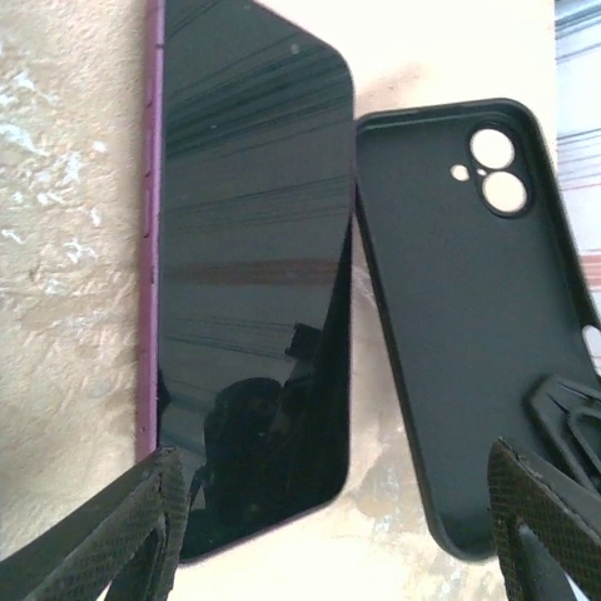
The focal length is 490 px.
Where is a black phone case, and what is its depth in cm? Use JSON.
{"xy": [485, 301], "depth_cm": 17.2}
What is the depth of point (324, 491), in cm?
15.4
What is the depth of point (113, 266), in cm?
11.3
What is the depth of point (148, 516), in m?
0.078
